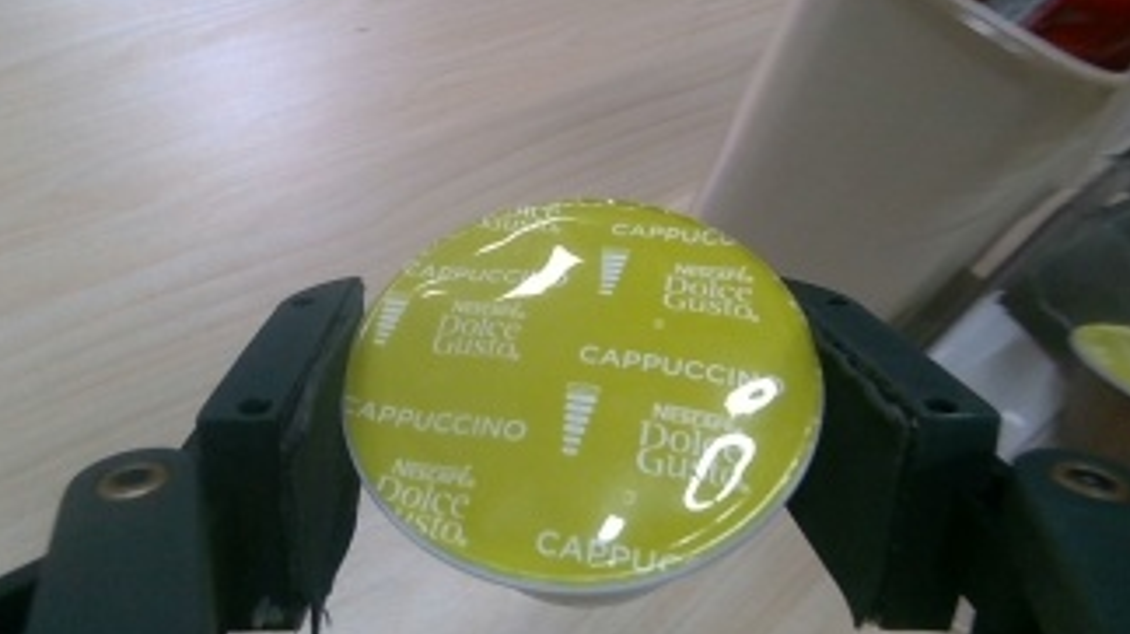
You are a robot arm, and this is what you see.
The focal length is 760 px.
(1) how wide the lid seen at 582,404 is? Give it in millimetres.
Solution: I'd estimate 49 mm.
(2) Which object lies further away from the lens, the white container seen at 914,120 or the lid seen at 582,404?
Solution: The white container lies farther out.
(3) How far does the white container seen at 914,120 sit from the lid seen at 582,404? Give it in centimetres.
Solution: It's about 11.8 cm.
